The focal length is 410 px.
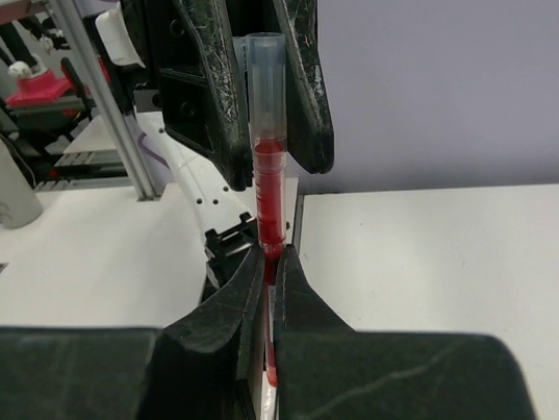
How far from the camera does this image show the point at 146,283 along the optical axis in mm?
652

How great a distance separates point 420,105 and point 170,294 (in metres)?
0.505

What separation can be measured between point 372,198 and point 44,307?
1.864 ft

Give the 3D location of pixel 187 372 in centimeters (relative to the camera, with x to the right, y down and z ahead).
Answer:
(-1.0, 1.8, 4.6)

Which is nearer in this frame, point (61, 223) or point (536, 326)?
point (536, 326)

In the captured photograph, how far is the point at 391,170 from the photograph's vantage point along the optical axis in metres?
0.760

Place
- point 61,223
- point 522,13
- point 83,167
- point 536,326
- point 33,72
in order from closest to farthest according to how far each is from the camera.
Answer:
point 536,326 → point 522,13 → point 61,223 → point 83,167 → point 33,72

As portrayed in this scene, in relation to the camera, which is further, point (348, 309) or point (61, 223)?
point (61, 223)

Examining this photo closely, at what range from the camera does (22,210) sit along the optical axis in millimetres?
803

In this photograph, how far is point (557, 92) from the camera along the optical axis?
2.083 feet

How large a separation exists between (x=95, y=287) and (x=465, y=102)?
674mm

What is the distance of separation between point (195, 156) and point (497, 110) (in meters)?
0.502

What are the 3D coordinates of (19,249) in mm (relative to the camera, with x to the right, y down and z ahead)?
(-482, 73, 765)

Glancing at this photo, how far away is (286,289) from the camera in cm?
10.2

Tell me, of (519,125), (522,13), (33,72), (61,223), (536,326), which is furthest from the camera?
(33,72)

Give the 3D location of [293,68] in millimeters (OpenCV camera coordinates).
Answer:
(4, -39, 113)

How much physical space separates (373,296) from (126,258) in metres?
0.415

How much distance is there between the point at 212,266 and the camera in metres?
0.483

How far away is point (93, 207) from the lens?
83.3 cm

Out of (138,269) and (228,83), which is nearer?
(228,83)

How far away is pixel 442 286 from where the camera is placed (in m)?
0.566

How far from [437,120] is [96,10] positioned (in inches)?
22.53

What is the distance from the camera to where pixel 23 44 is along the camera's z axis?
1231 mm
